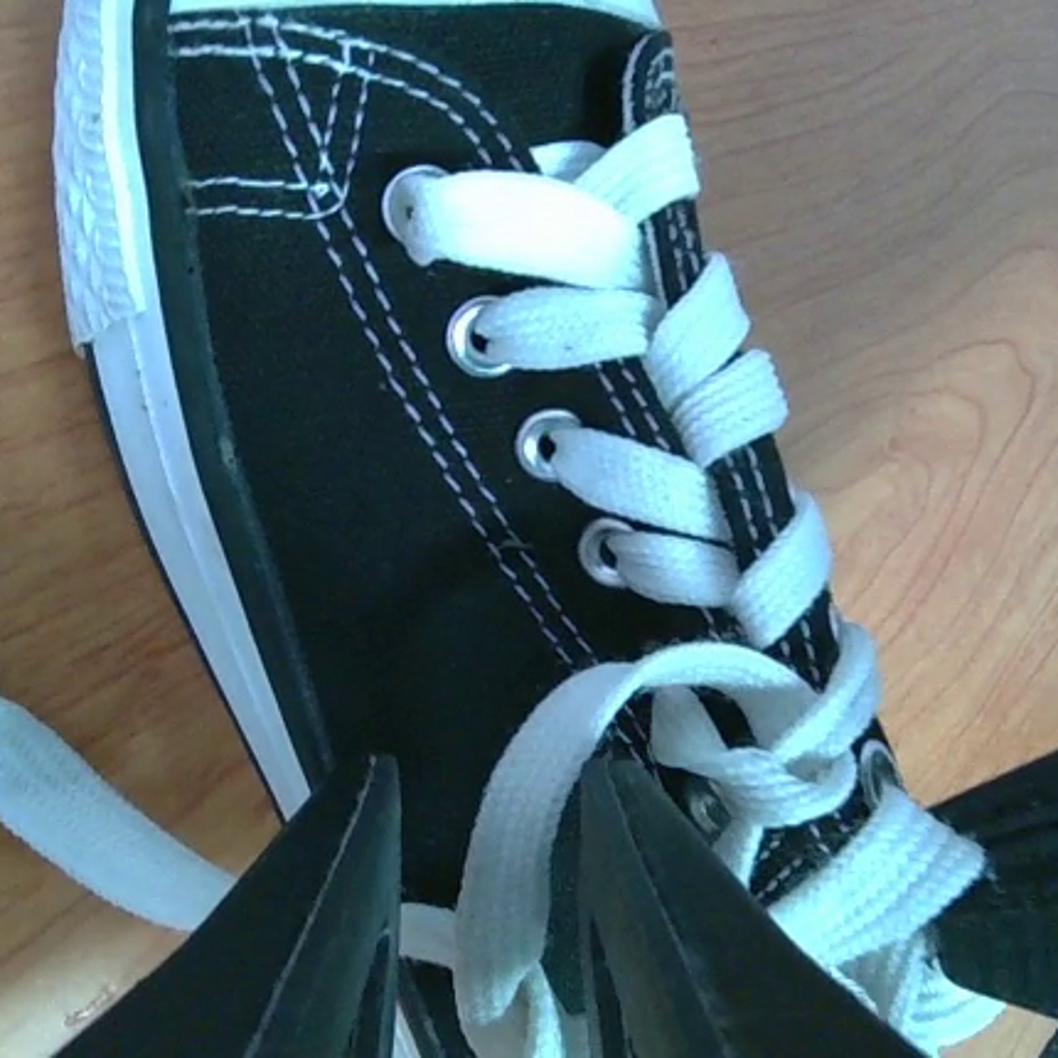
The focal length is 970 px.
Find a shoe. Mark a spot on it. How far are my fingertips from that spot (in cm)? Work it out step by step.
Where the fingertips would meet: at (492, 819), depth ~ 9.5 cm
Shoe: at (409, 326), depth ~ 11.6 cm
Ahead = object depth - fingertip depth = 11.6 - 9.5 = 2.1 cm
Right of the fingertips ~ -1.0 cm
Down from the fingertips ~ -5.2 cm
Total distance = sqrt(ahead**2 + right**2 + down**2) = sqrt(2.1**2 + (-1.0)**2 + (-5.2)**2) = 5.7 cm
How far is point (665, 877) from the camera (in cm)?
6.9
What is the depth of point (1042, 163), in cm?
27.4
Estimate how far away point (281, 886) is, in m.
0.068
